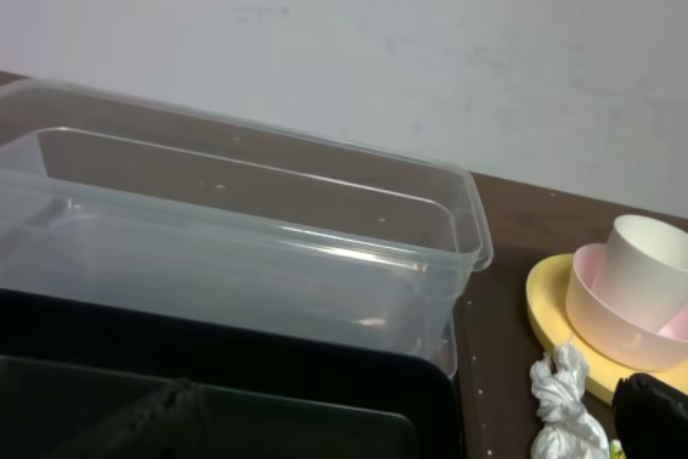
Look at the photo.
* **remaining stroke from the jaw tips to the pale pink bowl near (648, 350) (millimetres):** 195
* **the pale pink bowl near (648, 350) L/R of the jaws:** right
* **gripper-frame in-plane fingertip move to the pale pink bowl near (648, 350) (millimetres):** 174 to the right; 149 down
